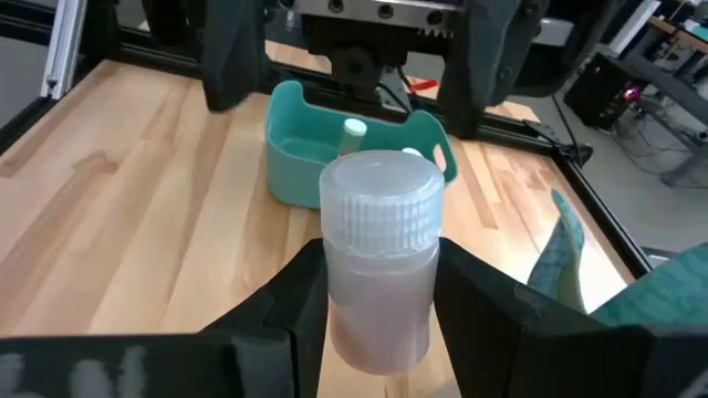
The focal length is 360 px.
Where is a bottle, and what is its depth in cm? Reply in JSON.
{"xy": [382, 186], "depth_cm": 8.4}
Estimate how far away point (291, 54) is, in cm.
63.4
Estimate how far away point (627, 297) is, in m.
0.189
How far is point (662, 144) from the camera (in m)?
2.983
